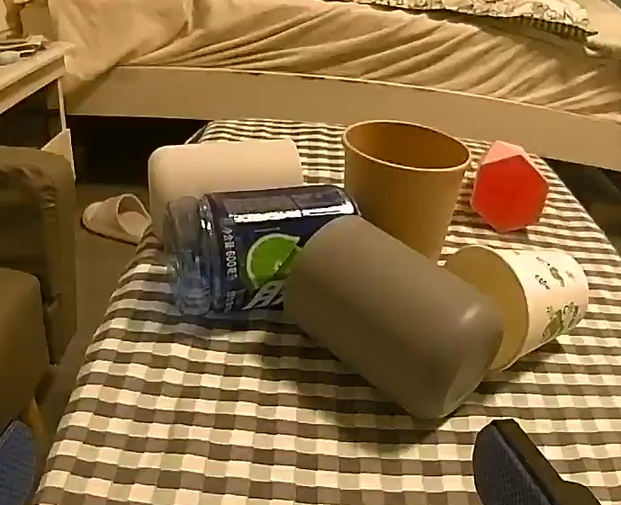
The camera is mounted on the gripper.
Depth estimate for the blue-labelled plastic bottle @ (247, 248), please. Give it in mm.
295 mm
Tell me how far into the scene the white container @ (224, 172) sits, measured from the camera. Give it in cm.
35.3 cm
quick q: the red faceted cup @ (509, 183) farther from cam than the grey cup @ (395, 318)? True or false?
true
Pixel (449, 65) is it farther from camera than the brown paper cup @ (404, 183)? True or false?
true
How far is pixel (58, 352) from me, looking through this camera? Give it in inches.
30.6 in
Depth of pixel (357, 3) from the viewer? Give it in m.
1.280 m
